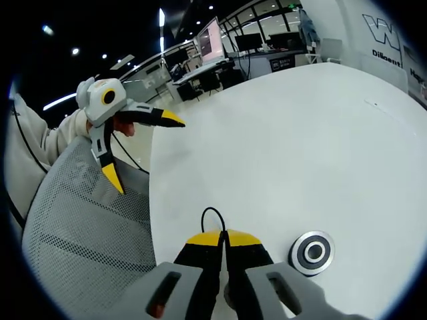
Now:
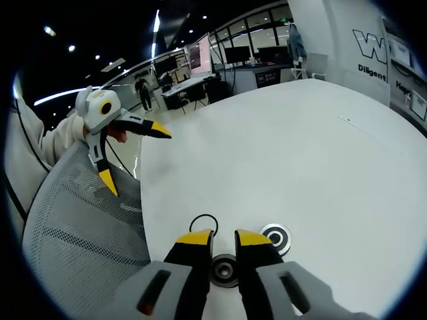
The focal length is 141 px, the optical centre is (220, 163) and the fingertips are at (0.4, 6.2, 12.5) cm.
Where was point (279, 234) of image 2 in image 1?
[321, 245]
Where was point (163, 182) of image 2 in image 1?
[174, 174]
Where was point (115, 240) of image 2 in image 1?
[119, 243]
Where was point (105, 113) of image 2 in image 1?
[108, 103]
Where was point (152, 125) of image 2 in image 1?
[162, 113]
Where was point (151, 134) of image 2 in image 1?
[162, 123]
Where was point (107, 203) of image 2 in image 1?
[112, 201]
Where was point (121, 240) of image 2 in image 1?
[125, 242]
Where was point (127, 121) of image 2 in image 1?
[134, 110]
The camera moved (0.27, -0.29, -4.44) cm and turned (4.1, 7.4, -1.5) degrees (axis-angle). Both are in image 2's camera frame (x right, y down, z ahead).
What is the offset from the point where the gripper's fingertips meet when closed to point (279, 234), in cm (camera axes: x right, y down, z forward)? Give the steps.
Same point in image 1: (321, 245)
Lens distortion: too large to triangulate
Depth ≈ 13.4 cm
Right of the camera ≈ 6.7 cm
Down from the camera ≈ 7.9 cm
From the fingertips = (right, down, depth) - fingertips = (6.7, 7.9, 13.4) - (0.4, 6.2, 12.5) = (6.3, 1.7, 0.9) cm
Between the fingers? no
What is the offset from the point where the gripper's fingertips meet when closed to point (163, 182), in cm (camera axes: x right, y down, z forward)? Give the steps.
Same point in image 1: (174, 174)
Lens distortion: too large to triangulate
Depth ≈ 27.9 cm
Right of the camera ≈ -11.9 cm
Down from the camera ≈ 3.9 cm
From the fingertips = (right, down, depth) - fingertips = (-11.9, 3.9, 27.9) - (0.4, 6.2, 12.5) = (-12.3, -2.3, 15.4) cm
Between the fingers? no
